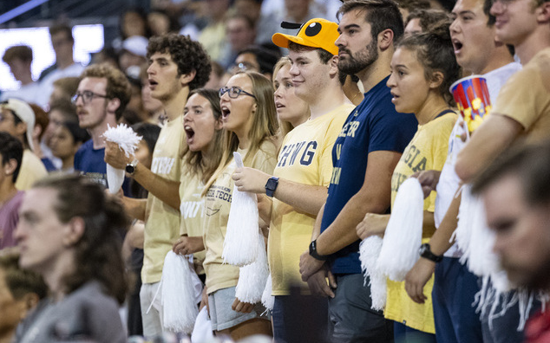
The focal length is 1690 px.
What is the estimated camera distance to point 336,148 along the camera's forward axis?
8.44 meters

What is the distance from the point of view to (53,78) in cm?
1986

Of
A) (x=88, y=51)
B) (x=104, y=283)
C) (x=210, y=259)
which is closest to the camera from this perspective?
(x=104, y=283)

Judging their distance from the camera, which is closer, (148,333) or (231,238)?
(231,238)

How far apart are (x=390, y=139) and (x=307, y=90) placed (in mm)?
1321

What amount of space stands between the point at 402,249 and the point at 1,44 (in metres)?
17.2

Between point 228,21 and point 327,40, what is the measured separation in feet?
33.3

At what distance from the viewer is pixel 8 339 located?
7.38 metres

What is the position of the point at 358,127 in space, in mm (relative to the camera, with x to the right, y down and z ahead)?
(397, -208, 8021)

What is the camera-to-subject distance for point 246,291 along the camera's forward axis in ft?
29.7

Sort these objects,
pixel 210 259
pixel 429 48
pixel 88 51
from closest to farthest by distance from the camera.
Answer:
pixel 429 48, pixel 210 259, pixel 88 51

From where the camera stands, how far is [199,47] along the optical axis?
12.2 m

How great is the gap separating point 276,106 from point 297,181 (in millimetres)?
1123

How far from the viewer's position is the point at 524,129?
6076mm

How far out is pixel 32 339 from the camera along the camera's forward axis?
550 centimetres

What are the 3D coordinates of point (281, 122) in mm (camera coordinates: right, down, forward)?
(38, -288, 9961)

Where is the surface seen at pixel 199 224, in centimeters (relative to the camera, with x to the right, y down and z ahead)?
(-46, 33, 1035)

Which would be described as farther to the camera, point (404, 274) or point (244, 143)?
point (244, 143)

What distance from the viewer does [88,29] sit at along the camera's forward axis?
23.8 meters

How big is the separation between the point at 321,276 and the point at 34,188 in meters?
2.24

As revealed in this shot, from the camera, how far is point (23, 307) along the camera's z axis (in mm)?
7183

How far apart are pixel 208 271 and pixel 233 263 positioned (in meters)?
1.14
